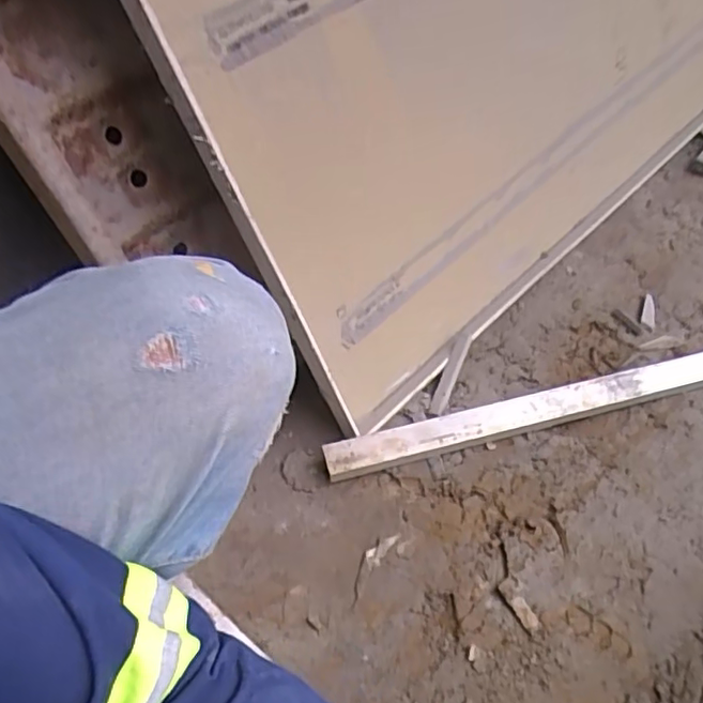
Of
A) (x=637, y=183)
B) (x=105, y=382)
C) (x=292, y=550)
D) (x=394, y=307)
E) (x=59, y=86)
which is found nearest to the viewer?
(x=105, y=382)

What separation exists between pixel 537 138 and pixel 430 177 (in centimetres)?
19.5

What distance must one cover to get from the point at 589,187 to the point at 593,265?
118 mm

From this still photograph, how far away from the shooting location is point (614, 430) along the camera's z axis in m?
0.74

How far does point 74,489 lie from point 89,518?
0.02 metres

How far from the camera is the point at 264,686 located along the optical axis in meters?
0.33

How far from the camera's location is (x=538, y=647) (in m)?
0.58

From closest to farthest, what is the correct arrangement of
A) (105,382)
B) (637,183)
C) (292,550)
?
(105,382)
(292,550)
(637,183)

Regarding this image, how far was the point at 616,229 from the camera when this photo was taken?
0.95m

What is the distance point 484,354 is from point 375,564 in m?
0.33

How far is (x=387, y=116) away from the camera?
0.72 metres

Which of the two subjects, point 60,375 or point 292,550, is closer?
point 60,375

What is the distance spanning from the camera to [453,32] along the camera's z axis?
0.72 metres

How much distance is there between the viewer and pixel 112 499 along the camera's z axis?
30.1cm

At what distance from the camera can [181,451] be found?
0.30 m

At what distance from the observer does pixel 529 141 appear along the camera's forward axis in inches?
33.58

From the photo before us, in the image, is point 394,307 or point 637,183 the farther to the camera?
point 637,183

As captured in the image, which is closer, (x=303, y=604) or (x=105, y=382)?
(x=105, y=382)

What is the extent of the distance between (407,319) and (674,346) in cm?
37.0

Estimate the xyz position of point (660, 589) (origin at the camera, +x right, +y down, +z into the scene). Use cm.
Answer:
(33.7, 25.8, 61.4)

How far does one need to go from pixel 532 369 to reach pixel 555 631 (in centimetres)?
34.3

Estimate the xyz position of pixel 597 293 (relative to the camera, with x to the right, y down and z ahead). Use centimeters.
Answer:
(35.6, -7.8, 88.2)

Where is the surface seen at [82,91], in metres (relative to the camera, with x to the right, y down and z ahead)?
(-0.226, -0.215, 0.595)
